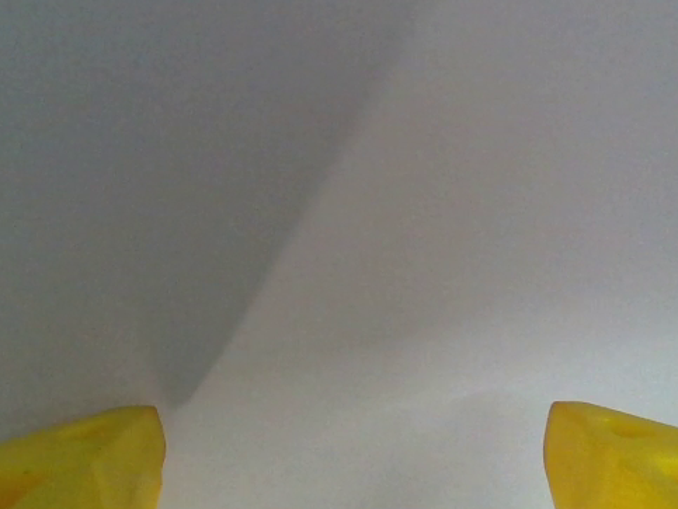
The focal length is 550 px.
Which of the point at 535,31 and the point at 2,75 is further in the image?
the point at 535,31

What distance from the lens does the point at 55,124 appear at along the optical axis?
79 mm

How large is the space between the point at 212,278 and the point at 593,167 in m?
0.08

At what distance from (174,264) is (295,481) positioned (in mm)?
53

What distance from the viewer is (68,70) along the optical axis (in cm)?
7.8

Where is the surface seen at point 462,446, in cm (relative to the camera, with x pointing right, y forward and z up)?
(2.8, 12.6, -4.3)

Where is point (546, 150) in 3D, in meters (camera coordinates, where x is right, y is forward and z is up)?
(0.042, 0.109, 0.021)

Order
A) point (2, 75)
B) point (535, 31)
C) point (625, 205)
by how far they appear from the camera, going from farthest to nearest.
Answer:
1. point (625, 205)
2. point (535, 31)
3. point (2, 75)

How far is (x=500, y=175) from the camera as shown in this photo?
0.352ft

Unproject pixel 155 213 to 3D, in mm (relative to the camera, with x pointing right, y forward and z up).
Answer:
(-29, 88, 7)

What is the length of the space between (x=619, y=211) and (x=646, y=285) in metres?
0.02

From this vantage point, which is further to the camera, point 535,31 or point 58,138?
point 535,31

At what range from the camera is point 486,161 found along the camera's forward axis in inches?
4.14

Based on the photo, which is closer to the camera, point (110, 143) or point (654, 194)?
point (110, 143)

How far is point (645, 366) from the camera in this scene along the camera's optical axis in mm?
139

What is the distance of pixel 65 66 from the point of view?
77 millimetres

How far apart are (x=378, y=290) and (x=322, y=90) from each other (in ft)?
0.13

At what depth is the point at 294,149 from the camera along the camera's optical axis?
3.63 inches

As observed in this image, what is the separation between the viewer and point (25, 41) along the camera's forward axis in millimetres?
75

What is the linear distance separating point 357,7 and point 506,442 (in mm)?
101

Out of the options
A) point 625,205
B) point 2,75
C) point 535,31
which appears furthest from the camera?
point 625,205

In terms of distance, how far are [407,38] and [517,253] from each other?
0.05 meters

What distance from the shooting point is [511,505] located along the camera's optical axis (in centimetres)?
13.8
